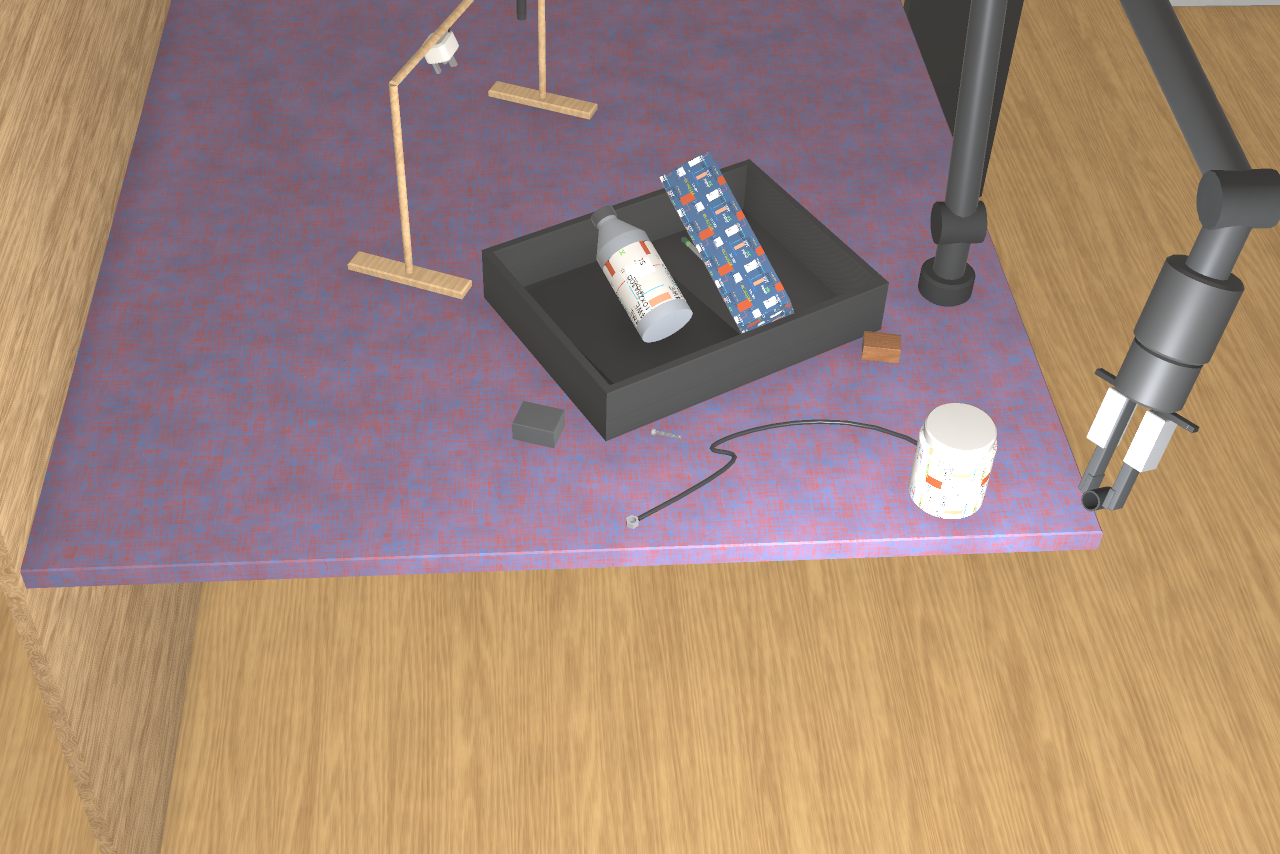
Q: Please estimate how far the surface at (678, 248) lies from the cap at (1094, 498). No need to be exact.
A: 73 centimeters
Q: At what distance from the camera does the block at (881, 347) appear? No need to be exact.
A: 196 centimeters
Q: Could you tell me how far apart the block at (881, 347) and the bottle at (639, 277) really are? No need to be exact.
A: 31 centimeters
Q: whats closer to the camera the bottle at (639, 277) or the cap at (1094, 498)
A: The cap
Q: Which is the more faraway one, the surface at (742, 204) or the surface at (997, 234)?
A: The surface at (997, 234)
Q: What's nearer the camera in this picture, the surface at (678, 248) or the surface at (503, 748)?
A: The surface at (678, 248)
